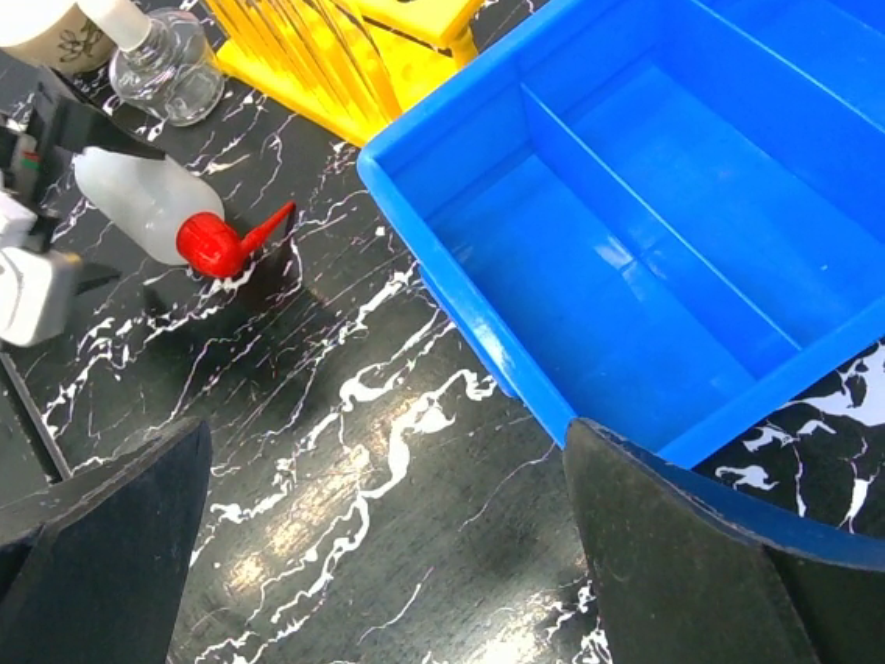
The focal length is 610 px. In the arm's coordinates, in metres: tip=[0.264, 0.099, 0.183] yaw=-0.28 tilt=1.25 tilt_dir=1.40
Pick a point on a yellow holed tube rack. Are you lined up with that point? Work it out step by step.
Yellow holed tube rack: pixel (349, 53)
Going straight down, the gripper lands at: (499, 507)
Gap right in the image ≈ -0.048 m
Gap up in the image ≈ 0.221 m
Image right, in the arm's axes = (cos(yaw), sin(yaw)) = (cos(-0.28), sin(-0.28)) = (0.961, -0.276)
Image up, in the arm's axes = (-sin(yaw), cos(yaw)) = (0.276, 0.961)
Move = gap right × image right + gap up × image up = -0.048 × (0.961, -0.276) + 0.221 × (0.276, 0.961) = (0.015, 0.226) m
Goal = tip + move = (0.264, 0.099) + (0.015, 0.226) = (0.279, 0.325) m
Length of the move = √(0.015² + 0.226²) = 0.226 m
Lined up (within 0.02 m)? 0.226 ≥ 0.02, so no
